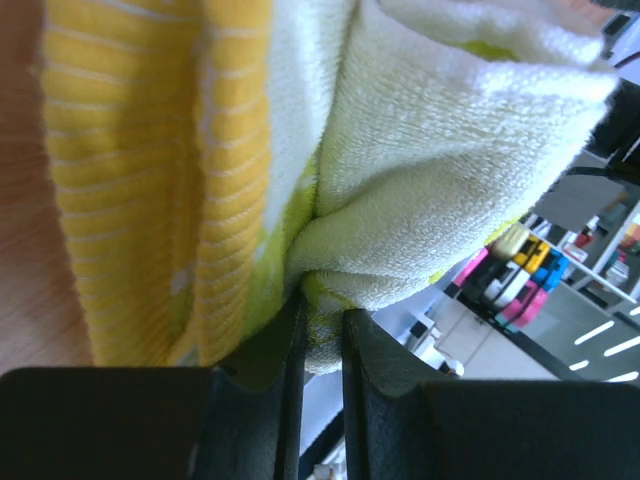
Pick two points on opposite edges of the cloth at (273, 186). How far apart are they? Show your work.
Real size ≈ 9.1 cm
Endpoints: (56, 186), (547, 186)
Size in pixels = 547 - 56 = 491 px
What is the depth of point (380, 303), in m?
0.117
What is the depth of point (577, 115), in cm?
7.0
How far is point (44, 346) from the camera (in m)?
0.086
